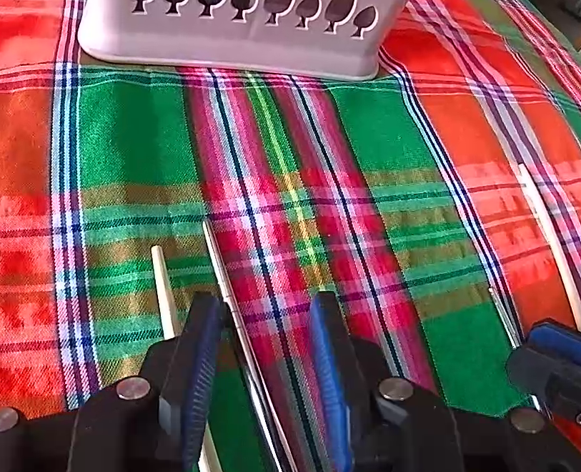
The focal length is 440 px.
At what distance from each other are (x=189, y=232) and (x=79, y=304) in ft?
0.139

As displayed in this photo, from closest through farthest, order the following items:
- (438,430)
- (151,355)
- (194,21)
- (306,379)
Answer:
1. (438,430)
2. (151,355)
3. (306,379)
4. (194,21)

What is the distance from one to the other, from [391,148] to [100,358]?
14.4 cm

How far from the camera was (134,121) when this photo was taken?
0.150 meters

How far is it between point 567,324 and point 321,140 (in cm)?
14.4

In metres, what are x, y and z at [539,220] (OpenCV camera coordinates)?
(0.128, -0.005, 0.199)

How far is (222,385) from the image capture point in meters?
0.120

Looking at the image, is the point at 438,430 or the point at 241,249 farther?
the point at 241,249

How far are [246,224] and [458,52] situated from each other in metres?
0.192

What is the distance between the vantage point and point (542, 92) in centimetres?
26.3

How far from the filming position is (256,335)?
0.430ft

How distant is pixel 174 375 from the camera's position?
0.087m

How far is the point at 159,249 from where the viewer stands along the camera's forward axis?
0.130 meters

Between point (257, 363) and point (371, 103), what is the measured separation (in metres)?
0.131

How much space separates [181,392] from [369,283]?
0.286 feet

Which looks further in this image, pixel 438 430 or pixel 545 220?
pixel 545 220

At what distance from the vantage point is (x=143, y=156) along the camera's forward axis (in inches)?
5.69

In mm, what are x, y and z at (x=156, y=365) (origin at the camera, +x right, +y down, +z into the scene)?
(-29, 29, 91)

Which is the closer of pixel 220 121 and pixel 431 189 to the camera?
pixel 220 121

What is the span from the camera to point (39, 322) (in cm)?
11.0

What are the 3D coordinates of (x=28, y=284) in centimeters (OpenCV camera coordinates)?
(-7.7, 1.6, 11.4)

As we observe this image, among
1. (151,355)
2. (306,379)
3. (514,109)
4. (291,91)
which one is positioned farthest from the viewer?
(514,109)

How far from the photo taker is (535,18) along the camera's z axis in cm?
35.4
